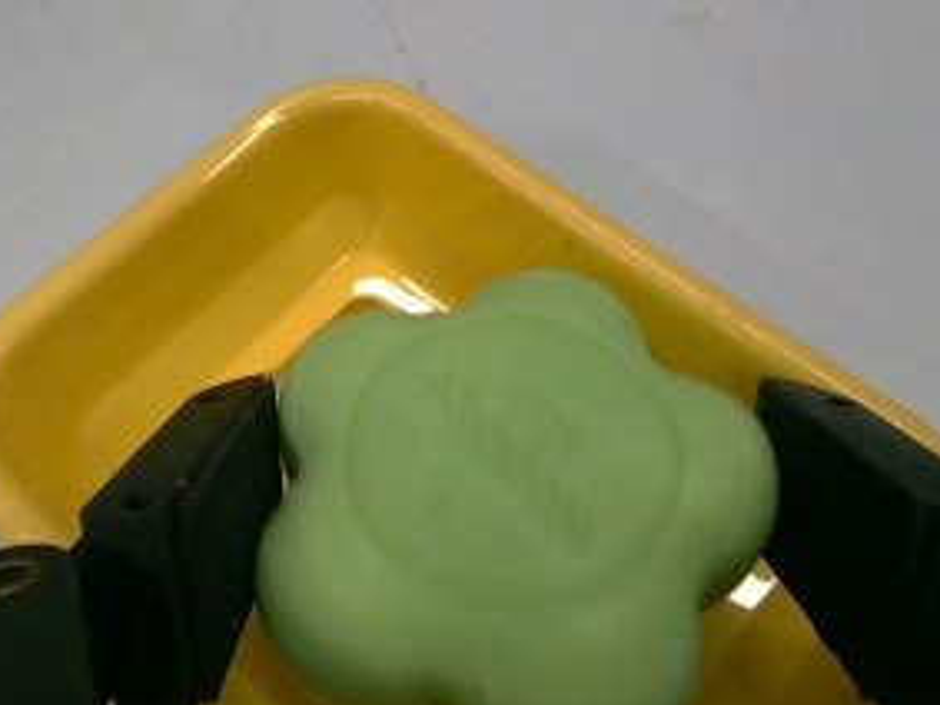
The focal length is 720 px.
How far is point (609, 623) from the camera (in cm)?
6.8
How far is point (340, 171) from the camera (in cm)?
13.3
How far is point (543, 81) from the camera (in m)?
0.173
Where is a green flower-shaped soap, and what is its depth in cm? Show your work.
Position in the image: (526, 510)
Opposite edges: (288, 440), (735, 579)
Apparent span = sqrt((735 - 288)^2 + (579 - 440)^2) = 468 px
Physical span: about 5.1 cm
Distance from the camera = focal length * physical span / apparent span = 720 * 5.1 / 468 = 7.8 cm
